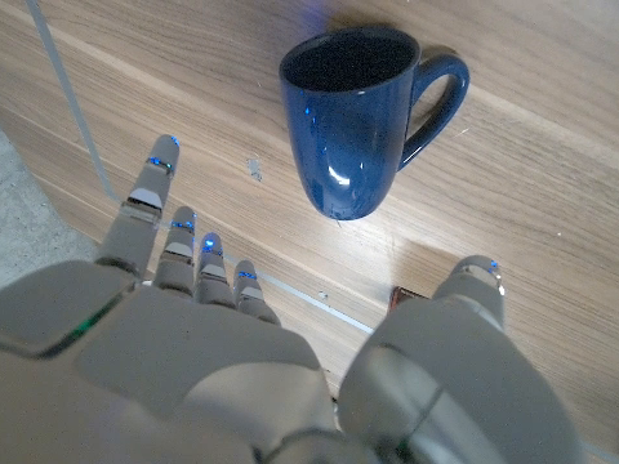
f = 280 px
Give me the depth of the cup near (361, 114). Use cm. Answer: 16.4 cm
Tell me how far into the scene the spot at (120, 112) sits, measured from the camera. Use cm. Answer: 33.9 cm
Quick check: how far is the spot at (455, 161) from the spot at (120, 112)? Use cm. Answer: 37.7 cm
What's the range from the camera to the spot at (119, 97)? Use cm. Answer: 32.1 cm
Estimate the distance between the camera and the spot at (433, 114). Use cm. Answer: 22.1 cm
